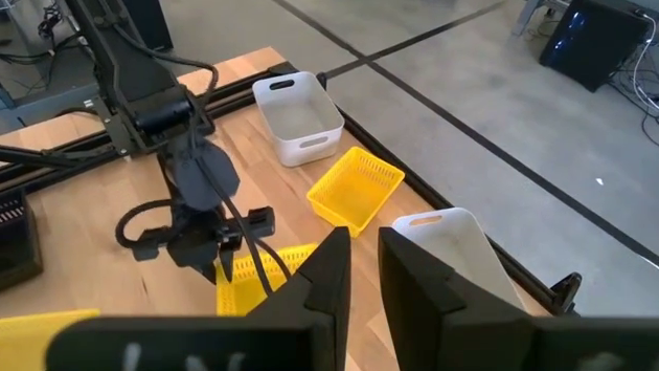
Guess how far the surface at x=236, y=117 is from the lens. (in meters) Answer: roughly 0.772 m
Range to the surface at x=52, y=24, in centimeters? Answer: roughly 190.3 cm
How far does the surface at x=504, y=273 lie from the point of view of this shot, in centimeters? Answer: roughly 48.4 cm
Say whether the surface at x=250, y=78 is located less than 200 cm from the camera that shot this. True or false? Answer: true
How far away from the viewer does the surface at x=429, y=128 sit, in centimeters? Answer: roughly 185.8 cm
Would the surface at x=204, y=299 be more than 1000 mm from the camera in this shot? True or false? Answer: false
